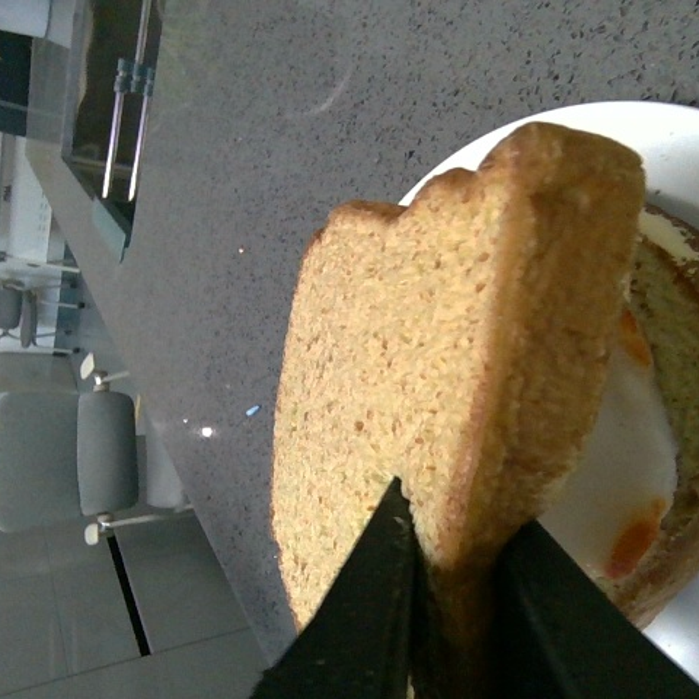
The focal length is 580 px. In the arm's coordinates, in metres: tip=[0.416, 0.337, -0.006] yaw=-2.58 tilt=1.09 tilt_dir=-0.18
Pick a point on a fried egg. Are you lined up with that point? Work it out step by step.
Fried egg: at (628, 453)
Where the gripper would land, going straight down: (680, 468)
Gap right in the image: about 0.012 m, ignoring height (the point only appears left of the landing spot because of the viewpoint)
Gap up in the image: about 0.006 m
Image right, in the arm's axes = (cos(yaw), sin(yaw)) = (cos(-2.58), sin(-2.58)) = (-0.846, -0.533)
Image up, in the arm's axes = (-sin(yaw), cos(yaw)) = (0.533, -0.846)
Move = gap right * image right + gap up * image up = 0.012 * (-0.846, -0.533) + 0.006 * (0.533, -0.846) = (-0.007, -0.011) m
Goal = tip + move = (0.416, 0.337) + (-0.007, -0.011) = (0.409, 0.326) m
Distance to move = sqrt((-0.007)^2 + (-0.011)^2) = 0.013 m
Lined up (within 0.02 m)? 0.013 < 0.02, so yes
